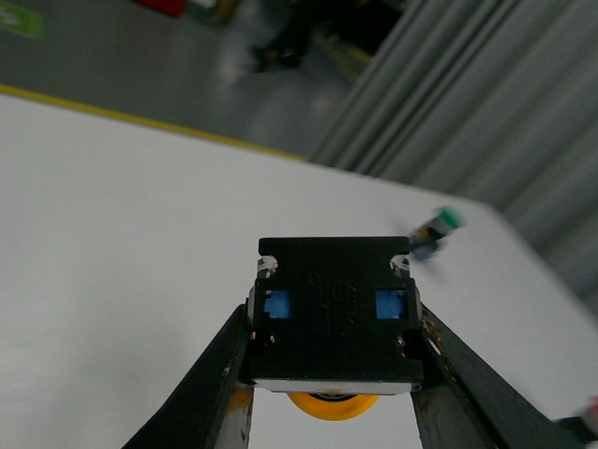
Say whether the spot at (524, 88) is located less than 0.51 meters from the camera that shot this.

No.

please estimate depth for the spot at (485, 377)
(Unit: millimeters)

73

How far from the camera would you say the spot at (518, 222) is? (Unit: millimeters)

908

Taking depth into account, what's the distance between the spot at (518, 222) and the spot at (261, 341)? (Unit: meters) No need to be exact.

0.96

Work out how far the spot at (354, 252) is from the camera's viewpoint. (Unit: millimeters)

93

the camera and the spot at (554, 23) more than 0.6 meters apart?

Yes.

